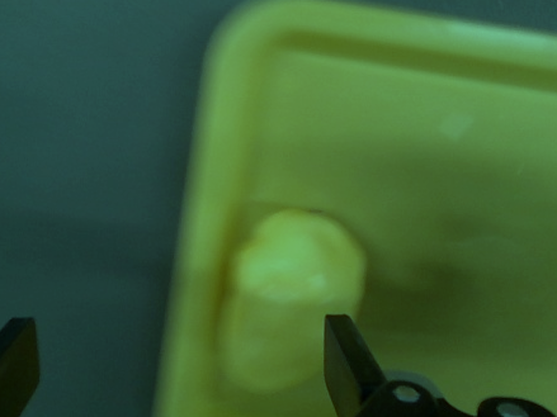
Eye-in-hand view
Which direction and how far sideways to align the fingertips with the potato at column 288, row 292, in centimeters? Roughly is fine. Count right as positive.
4
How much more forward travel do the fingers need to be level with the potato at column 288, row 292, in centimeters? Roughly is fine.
6
